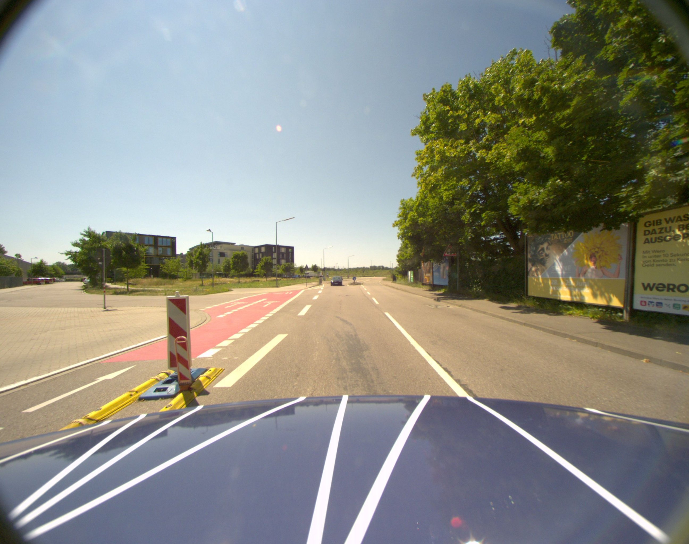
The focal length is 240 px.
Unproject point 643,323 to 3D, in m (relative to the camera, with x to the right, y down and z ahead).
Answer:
(7.92, 1.31, 6.43)

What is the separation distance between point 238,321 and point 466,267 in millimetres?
13904

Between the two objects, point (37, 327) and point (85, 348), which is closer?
point (85, 348)

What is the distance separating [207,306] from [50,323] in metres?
5.42

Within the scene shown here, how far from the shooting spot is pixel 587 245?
7957 mm

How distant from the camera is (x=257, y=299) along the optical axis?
16991 millimetres

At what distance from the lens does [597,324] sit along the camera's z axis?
7133 mm

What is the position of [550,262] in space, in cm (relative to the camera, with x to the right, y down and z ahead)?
(790, -45, 933)

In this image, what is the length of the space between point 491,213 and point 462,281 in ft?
18.2

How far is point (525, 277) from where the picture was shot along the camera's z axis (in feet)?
35.5

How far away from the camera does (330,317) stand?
9.55m

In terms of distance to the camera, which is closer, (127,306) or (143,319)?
(143,319)

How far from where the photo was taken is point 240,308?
42.3 feet

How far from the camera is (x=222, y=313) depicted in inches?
448

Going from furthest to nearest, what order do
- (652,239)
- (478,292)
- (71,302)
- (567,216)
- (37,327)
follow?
(71,302) → (478,292) → (37,327) → (652,239) → (567,216)

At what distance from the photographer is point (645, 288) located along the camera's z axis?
6390mm

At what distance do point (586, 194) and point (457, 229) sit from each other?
773 centimetres

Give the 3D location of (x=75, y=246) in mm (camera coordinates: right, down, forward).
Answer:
(-40231, -4229, 35987)

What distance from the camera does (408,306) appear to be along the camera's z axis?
12773 millimetres

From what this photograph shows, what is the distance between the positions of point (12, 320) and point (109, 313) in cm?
298

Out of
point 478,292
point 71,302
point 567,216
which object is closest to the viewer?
point 567,216

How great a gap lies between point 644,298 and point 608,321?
1.20 m

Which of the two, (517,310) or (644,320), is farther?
(517,310)
